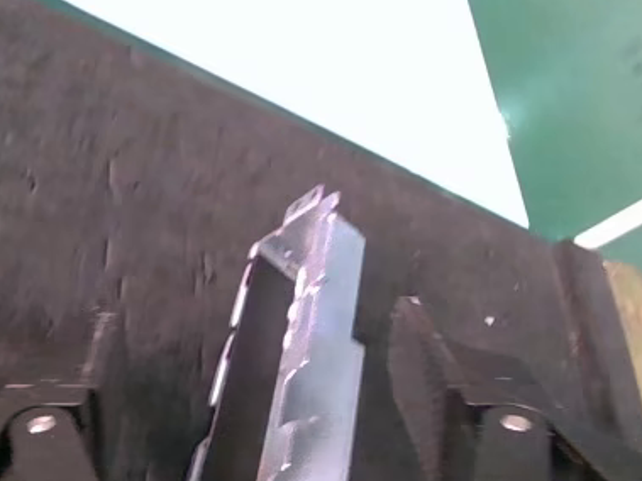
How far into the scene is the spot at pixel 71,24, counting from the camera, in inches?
7.9 in.

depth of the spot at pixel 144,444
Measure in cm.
15.1 cm.

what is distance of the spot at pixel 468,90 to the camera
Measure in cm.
59.9 cm.

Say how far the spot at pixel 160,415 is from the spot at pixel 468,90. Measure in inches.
19.3 in.

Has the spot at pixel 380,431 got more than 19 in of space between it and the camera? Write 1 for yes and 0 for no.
0

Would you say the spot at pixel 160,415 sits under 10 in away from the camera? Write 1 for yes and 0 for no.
1

